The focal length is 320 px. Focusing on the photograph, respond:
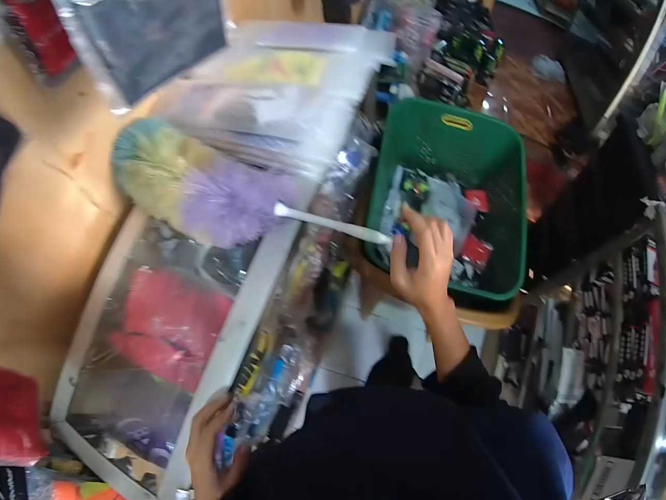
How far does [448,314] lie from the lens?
388 millimetres

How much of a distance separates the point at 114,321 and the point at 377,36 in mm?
753

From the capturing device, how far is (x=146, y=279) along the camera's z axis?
452mm

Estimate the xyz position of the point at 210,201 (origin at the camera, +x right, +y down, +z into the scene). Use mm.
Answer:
(-170, -69, 420)

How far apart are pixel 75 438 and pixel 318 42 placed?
2.787 feet

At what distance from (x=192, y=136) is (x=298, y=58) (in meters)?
0.252

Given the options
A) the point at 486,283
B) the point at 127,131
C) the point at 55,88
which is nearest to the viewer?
the point at 55,88

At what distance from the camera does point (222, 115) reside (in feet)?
1.595

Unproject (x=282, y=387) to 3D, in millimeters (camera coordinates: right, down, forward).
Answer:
(-137, 387, 834)

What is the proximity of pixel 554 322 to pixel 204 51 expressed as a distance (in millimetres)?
1184

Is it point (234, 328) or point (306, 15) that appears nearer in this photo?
point (234, 328)

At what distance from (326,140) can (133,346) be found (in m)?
0.463

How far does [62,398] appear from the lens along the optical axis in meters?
0.354

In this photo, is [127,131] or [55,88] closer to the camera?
[55,88]

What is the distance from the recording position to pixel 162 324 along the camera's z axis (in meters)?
0.441

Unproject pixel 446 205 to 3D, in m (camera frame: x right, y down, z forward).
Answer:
(0.368, -0.144, 0.983)

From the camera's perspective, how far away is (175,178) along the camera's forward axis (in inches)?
16.09

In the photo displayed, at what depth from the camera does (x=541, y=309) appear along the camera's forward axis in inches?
39.72

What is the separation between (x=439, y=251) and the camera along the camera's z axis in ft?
1.207

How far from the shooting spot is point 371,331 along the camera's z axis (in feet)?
4.666

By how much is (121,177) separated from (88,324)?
0.262 m

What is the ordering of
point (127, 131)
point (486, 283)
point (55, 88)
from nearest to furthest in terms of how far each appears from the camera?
point (55, 88) → point (127, 131) → point (486, 283)

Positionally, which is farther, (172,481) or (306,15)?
(306,15)
